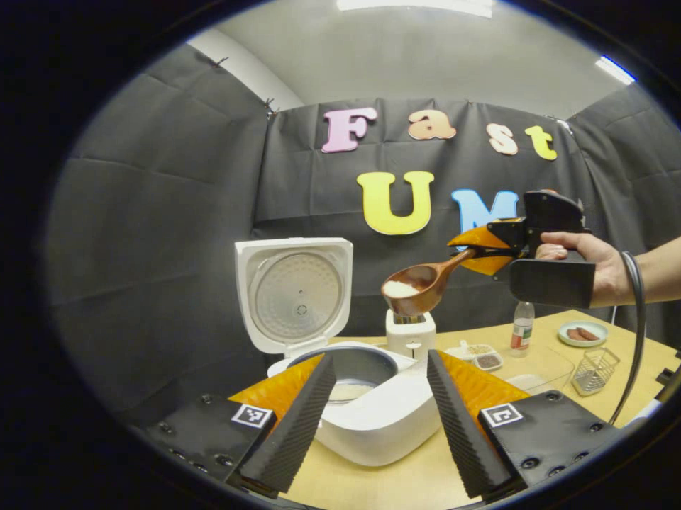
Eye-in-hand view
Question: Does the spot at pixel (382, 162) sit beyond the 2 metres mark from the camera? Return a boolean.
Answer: False

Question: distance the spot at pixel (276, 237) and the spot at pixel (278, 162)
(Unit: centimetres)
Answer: 42.0 centimetres.

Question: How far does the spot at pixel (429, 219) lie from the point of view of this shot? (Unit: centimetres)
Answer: 88.5 centimetres.

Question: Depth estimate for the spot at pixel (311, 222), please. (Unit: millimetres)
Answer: 979 millimetres.

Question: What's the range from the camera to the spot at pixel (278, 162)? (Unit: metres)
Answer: 1.004 metres.

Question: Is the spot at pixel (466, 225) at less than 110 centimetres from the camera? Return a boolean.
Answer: True

